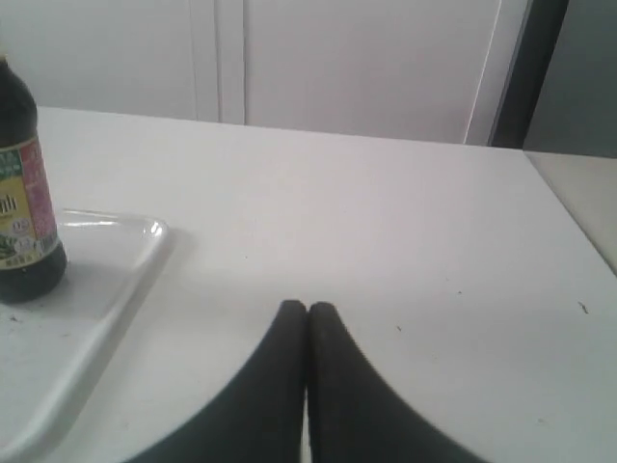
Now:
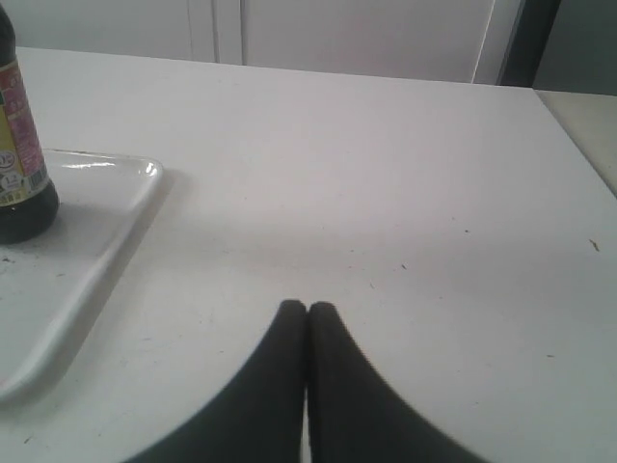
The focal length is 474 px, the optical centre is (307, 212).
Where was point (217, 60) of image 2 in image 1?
[220, 119]
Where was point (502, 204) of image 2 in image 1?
[493, 265]
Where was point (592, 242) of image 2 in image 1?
[581, 305]
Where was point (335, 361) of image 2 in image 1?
on the gripper
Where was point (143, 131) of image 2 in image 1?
[148, 190]
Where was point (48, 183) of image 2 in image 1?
[58, 245]
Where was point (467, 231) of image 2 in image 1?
[459, 293]
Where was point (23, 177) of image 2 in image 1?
[36, 241]
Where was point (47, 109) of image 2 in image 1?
[58, 167]
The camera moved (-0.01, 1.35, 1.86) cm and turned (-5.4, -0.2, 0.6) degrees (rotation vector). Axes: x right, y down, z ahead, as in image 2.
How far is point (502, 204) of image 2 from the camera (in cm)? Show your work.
Same point in image 1: (493, 265)
Lens distortion: small
With the camera's turn undone = (493, 265) rotated by (5.4, 0.2, -0.6) degrees = (494, 218)
Parallax in y = 218 - 204 = 14 px
Pixels from centre = 218 - 212 = 6 px
Depth = (focal length * move down - pixels from centre * move ahead) / parallax = (474 * 1.35 - 6 * 1.86) / 14 = (639.9 - 11.16) / 14 = 628.74 / 14 = 44.9 cm
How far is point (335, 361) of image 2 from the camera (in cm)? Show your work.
Same point in image 1: it moves with the camera, so can't triangulate
Estimated depth: about 8.7 cm
